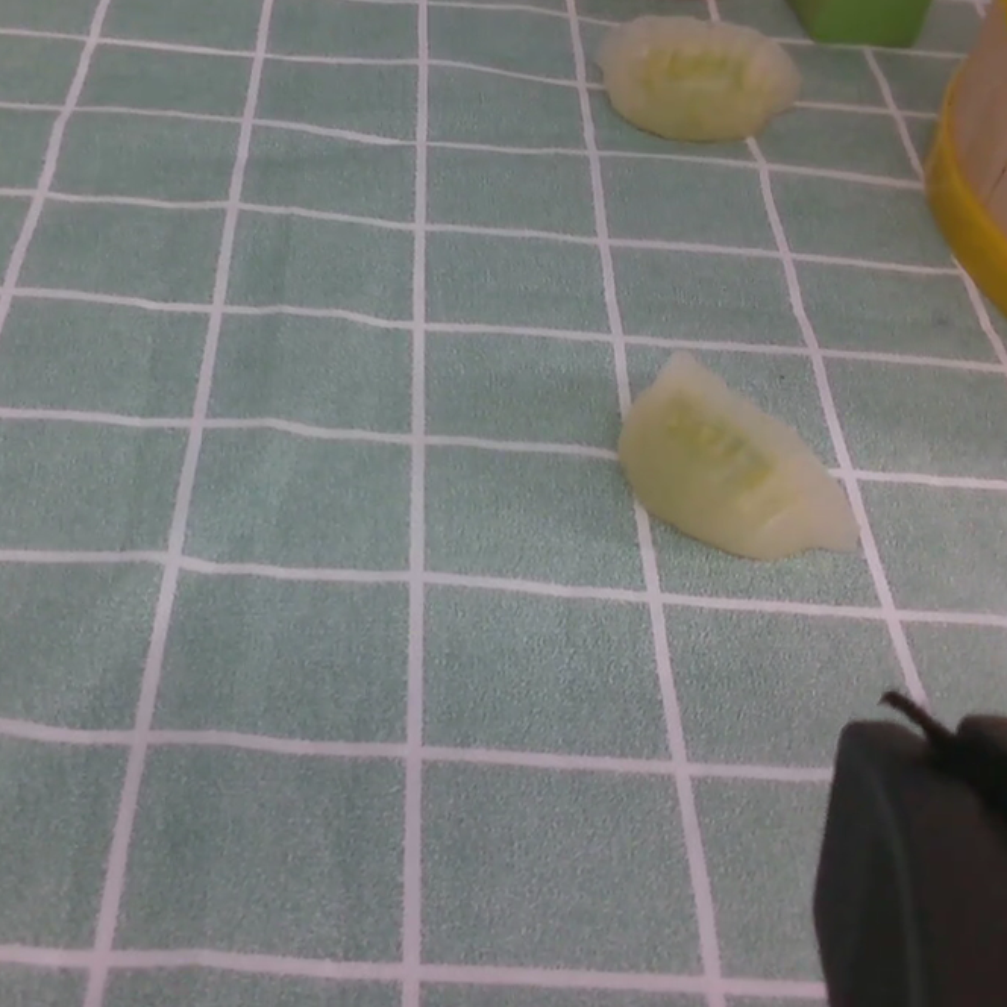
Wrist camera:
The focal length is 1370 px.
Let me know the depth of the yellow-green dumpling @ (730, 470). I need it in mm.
Maybe 293 millimeters.

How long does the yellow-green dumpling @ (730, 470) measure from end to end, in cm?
About 5.2 centimeters, I think.

